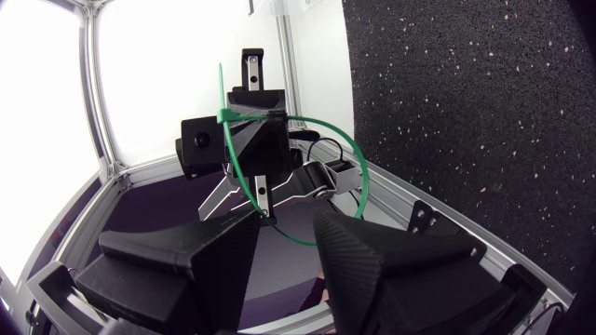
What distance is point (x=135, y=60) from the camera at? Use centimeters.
55.2
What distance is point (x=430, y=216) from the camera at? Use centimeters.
27.7
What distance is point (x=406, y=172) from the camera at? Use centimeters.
35.5
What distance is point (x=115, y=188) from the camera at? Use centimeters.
56.8
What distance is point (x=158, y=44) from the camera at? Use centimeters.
56.7
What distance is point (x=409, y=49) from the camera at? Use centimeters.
26.8
